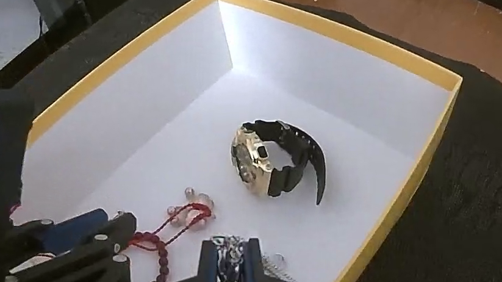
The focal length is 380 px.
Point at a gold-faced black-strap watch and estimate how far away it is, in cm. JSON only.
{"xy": [267, 181], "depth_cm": 28.8}
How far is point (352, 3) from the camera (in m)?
1.237
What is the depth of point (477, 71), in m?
0.369
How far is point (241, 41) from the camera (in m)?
0.369
